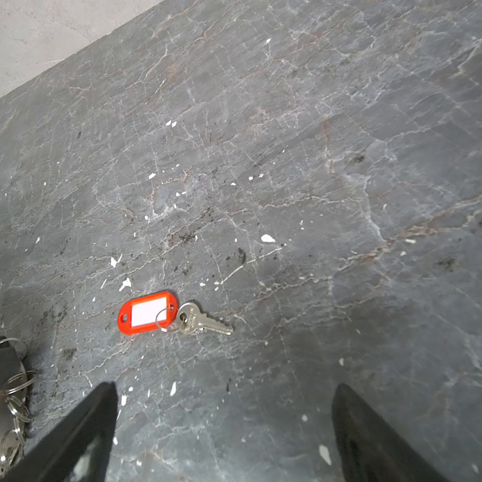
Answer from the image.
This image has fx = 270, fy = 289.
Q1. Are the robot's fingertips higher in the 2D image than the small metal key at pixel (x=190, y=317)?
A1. No.

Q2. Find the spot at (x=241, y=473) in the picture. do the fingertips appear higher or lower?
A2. In the picture, the fingertips appear higher than the spot at (x=241, y=473).

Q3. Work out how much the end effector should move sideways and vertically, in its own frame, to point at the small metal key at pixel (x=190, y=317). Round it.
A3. To line the gripper up with the small metal key at pixel (x=190, y=317) in its own frame, it should move 2 cm left and 3 cm down.

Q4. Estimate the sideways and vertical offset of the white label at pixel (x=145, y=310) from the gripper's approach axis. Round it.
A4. The alignment correction needed for the white label at pixel (x=145, y=310) in gripper coordinates is 5 cm left and 4 cm down.

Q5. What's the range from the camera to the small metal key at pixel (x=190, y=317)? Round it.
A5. I'd estimate 17 cm.

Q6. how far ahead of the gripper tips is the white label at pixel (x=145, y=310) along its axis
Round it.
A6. 9 cm along the approach axis.

